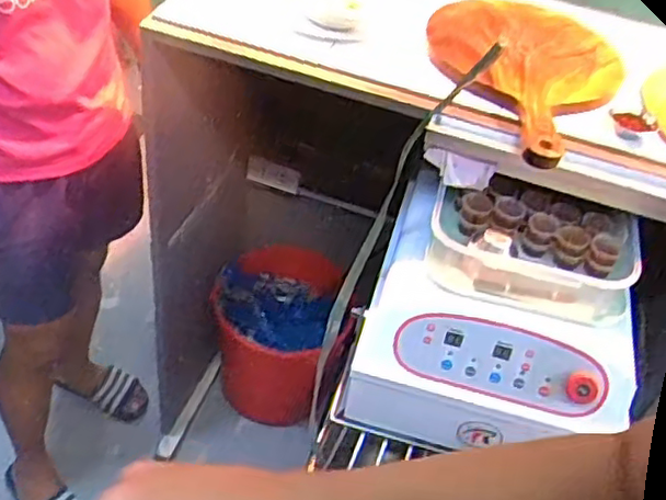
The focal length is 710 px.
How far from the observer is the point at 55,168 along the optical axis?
46.49 inches

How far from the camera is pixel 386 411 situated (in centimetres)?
97.4

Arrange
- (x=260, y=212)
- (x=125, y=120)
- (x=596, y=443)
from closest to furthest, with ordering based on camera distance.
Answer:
(x=596, y=443) < (x=125, y=120) < (x=260, y=212)

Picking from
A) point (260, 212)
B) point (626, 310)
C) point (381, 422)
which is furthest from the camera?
point (260, 212)

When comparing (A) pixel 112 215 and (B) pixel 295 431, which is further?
(B) pixel 295 431

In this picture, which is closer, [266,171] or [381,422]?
[381,422]

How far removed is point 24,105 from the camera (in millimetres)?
1083

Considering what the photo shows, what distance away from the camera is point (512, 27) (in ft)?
3.47

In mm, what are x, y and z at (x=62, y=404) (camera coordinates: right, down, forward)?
(-646, 368, 1697)

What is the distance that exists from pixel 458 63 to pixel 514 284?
0.33 m

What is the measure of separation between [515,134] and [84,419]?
1274 millimetres

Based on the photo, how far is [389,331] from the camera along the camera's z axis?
104.3 centimetres

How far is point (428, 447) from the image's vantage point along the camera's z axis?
1.00 m

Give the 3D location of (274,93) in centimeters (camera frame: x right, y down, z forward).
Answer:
(-9.1, -24.2, 109.8)

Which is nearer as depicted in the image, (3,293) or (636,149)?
(636,149)

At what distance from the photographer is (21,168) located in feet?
3.75

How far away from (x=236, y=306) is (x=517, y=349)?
2.614 ft

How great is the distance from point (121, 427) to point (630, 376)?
1.26 meters

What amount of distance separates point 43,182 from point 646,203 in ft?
3.00

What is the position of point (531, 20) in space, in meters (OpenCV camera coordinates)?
(0.305, -0.352, 1.086)

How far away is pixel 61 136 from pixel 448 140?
639mm

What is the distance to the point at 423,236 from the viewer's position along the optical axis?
3.492 feet

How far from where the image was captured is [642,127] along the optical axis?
36.00 inches
